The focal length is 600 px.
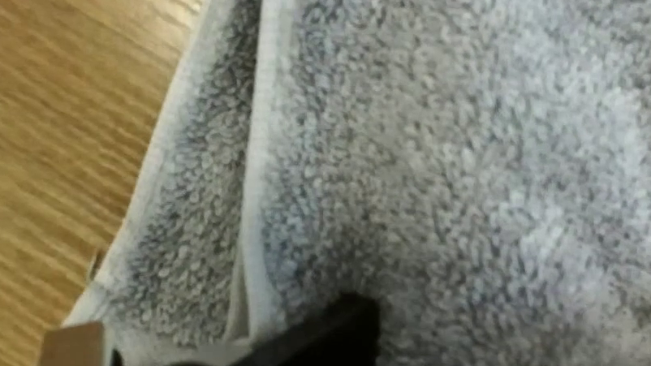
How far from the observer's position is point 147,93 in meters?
0.170

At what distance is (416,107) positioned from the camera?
15.3cm

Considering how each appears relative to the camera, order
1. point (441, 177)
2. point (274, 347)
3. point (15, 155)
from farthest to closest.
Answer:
point (15, 155), point (441, 177), point (274, 347)

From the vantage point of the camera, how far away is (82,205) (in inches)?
6.55

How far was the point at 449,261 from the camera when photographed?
0.486 feet

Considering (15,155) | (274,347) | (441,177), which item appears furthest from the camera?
(15,155)

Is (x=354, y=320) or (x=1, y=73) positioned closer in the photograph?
(x=354, y=320)

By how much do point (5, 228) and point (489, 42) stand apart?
5.34 inches

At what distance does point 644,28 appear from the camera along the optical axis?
15.9 cm

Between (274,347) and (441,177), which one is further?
(441,177)

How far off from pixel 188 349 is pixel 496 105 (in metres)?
0.100

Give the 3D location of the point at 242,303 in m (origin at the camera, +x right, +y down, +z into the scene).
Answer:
(-0.020, 0.030, 0.152)

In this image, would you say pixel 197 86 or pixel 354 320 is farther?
pixel 197 86

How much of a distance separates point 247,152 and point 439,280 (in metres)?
0.060

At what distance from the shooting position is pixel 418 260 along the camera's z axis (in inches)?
5.79

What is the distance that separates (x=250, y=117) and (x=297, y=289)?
47mm

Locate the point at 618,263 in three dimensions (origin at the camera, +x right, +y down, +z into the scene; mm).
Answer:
(75, 21, 146)

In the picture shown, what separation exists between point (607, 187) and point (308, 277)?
0.267 ft

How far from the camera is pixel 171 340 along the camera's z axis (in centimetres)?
15.5

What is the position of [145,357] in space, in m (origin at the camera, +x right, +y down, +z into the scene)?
(-0.044, 0.043, 0.153)

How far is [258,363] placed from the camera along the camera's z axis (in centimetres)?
10.4

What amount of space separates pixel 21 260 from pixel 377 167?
0.096 m

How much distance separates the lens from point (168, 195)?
159 mm
